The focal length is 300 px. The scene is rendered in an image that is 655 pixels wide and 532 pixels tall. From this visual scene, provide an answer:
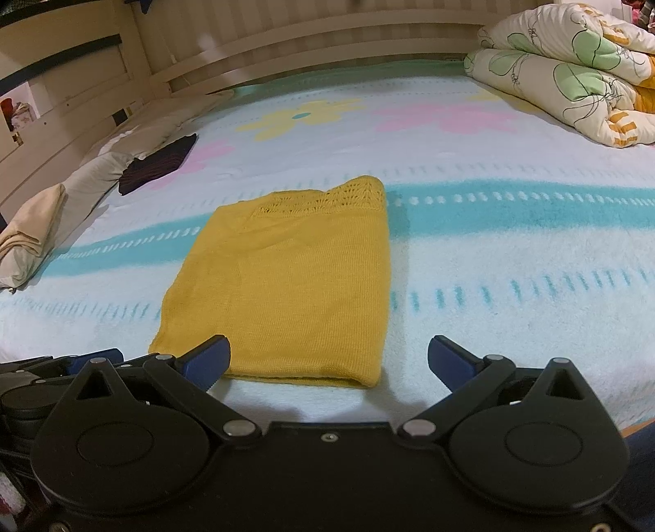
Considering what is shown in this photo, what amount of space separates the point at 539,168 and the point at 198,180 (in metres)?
0.566

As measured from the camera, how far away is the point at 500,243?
249 millimetres

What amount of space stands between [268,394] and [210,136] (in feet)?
2.566

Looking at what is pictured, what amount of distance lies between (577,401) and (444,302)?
0.170 metres

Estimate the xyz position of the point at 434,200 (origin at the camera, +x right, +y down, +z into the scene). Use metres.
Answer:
(0.112, -0.080, 0.314)

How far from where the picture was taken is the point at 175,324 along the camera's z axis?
0.850 feet

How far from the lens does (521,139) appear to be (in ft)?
1.304

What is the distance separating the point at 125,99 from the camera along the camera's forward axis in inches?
37.87

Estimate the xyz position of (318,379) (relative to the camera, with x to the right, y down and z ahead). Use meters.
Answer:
(-0.008, 0.072, 0.201)

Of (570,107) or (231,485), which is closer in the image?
(231,485)

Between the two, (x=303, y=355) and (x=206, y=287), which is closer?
(x=303, y=355)

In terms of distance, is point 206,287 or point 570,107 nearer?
point 206,287

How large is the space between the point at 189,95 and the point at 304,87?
25.07 inches

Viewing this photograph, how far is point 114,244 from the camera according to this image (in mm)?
424

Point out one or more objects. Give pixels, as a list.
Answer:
- quilt [573, 69]

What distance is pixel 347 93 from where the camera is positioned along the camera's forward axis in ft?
2.534

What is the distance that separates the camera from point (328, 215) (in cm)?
31.5

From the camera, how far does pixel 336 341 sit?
0.213m
